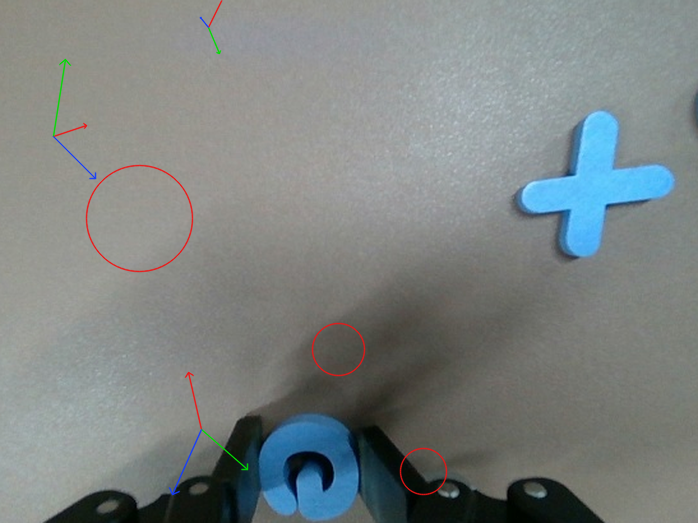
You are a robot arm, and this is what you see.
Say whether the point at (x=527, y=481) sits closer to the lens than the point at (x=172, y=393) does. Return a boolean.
true
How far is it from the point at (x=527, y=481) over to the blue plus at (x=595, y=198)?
7.3 centimeters
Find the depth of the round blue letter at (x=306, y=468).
14.3 centimeters
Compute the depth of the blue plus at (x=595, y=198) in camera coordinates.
13.0 centimeters
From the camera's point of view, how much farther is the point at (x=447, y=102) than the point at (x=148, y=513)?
2.4 centimeters
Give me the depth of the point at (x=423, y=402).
14.6 centimeters
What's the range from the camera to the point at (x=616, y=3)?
13.0 centimeters
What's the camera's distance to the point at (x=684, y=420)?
13.8 centimeters
